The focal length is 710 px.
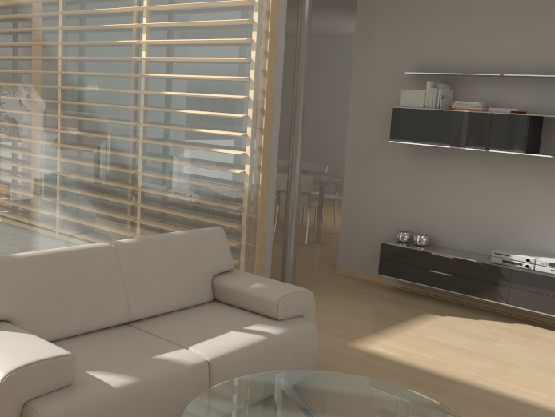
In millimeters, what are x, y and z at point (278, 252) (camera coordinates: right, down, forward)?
(12, 485, 7837)

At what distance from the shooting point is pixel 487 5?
233 inches

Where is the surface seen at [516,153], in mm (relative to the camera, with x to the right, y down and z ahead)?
(1848, -428, 5560)

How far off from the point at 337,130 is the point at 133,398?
29.2ft

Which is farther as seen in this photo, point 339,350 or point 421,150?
point 421,150

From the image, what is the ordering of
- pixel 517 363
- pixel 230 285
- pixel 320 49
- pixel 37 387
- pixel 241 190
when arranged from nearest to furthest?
pixel 37 387
pixel 230 285
pixel 517 363
pixel 241 190
pixel 320 49

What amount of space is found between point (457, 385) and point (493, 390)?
0.21 m

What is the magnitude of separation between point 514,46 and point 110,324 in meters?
4.00

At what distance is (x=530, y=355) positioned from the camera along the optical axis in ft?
16.4

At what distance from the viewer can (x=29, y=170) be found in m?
4.25

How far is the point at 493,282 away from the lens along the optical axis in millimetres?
5763

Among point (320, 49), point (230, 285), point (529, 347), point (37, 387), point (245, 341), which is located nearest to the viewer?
point (37, 387)

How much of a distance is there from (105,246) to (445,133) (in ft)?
10.7

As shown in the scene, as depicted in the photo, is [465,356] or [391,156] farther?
[391,156]

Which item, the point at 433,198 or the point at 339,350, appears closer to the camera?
the point at 339,350

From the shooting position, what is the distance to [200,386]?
11.0 feet

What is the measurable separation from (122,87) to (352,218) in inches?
118

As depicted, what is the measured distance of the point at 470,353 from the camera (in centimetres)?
498

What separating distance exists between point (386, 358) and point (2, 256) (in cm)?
259

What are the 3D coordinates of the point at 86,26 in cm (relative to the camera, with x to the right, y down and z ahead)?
(-120, -114, 442)

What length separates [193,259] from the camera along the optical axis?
4.20 m

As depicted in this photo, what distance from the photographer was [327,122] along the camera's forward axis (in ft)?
38.3

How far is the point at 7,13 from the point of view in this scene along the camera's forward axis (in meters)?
4.00
